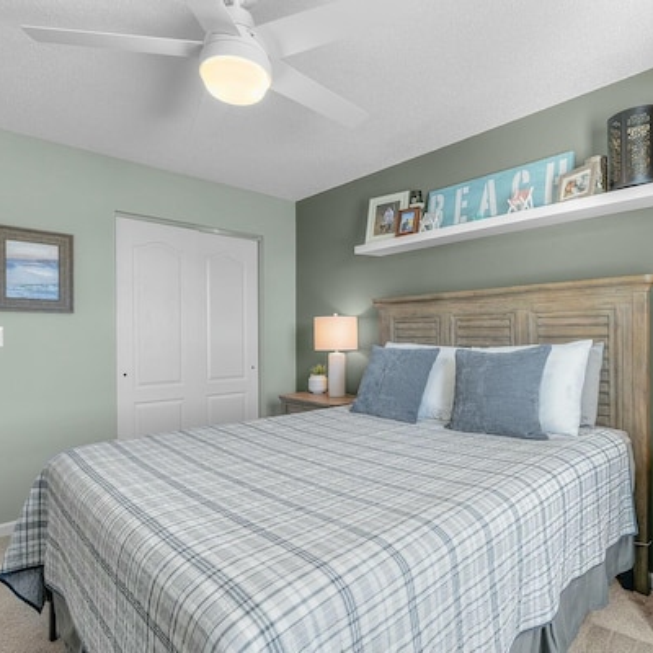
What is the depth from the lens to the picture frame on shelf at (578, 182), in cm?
240.4
